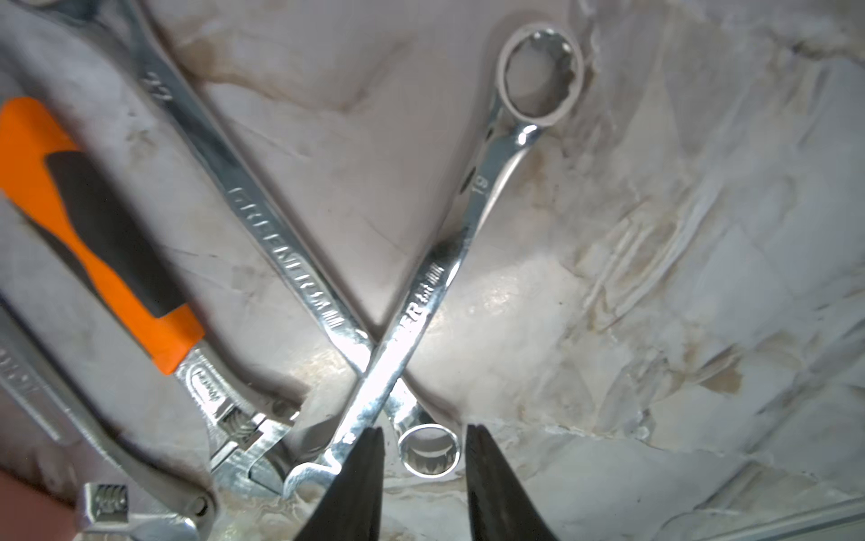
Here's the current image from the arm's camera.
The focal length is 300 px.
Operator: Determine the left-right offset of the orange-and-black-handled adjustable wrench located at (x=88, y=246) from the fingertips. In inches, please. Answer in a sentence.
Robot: Measured sideways from the fingers, the position of the orange-and-black-handled adjustable wrench located at (x=88, y=246) is 4.9 inches to the left.
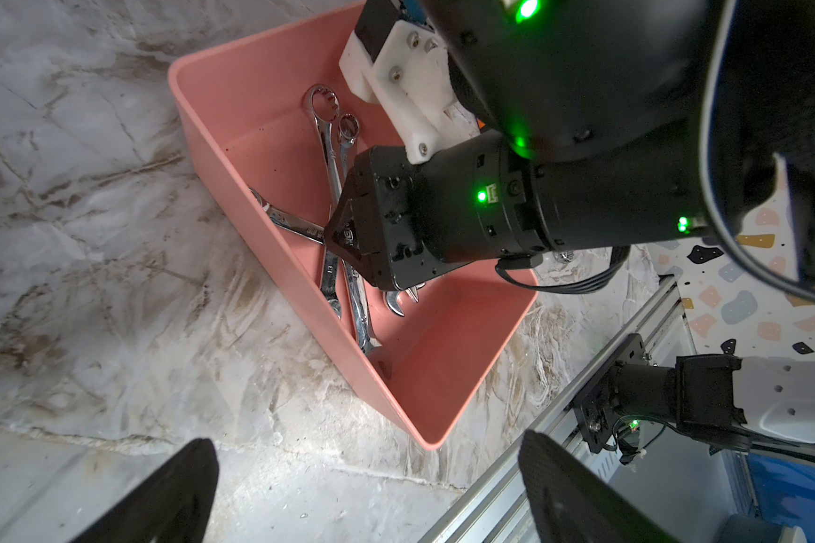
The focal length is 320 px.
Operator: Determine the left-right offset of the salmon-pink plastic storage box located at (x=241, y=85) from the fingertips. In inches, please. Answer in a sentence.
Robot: Measured sideways from the fingers, the position of the salmon-pink plastic storage box located at (x=241, y=85) is 2.9 inches to the left.
